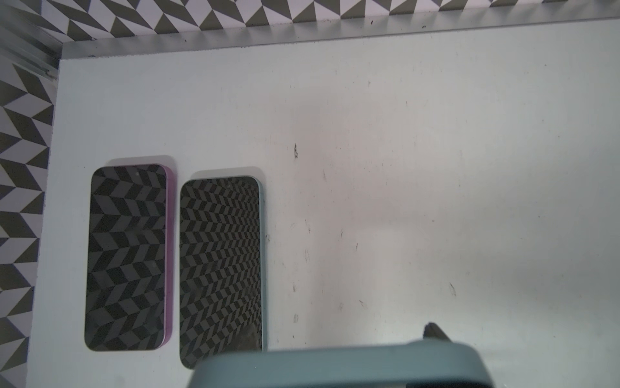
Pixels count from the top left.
Is the purple phone at (128, 255)'s width bigger than 0.1m? Write 1 for yes and 0 for no.
0
Distance of the teal phone at (220, 265) from the lens? Round it. Answer in a sentence.
The z-distance from the camera to the teal phone at (220, 265) is 0.19m.
Give the depth of the purple phone at (128, 255) relative to the camera. Round it. Answer in a sentence.
The camera is separated from the purple phone at (128, 255) by 0.19m.
